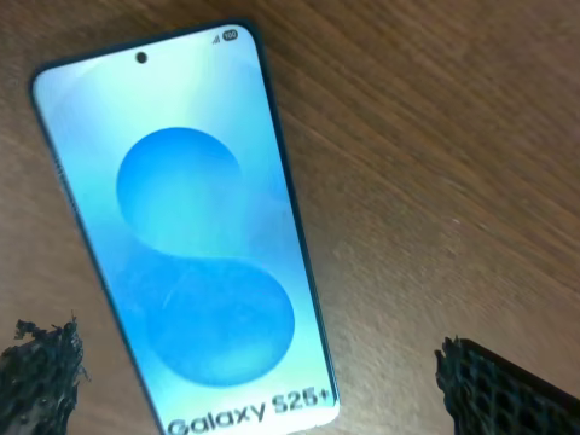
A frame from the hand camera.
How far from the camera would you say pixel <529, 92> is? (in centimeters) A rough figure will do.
16
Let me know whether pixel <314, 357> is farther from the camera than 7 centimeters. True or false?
true
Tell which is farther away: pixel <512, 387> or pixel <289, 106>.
pixel <289, 106>
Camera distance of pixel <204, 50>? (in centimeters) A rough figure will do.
13
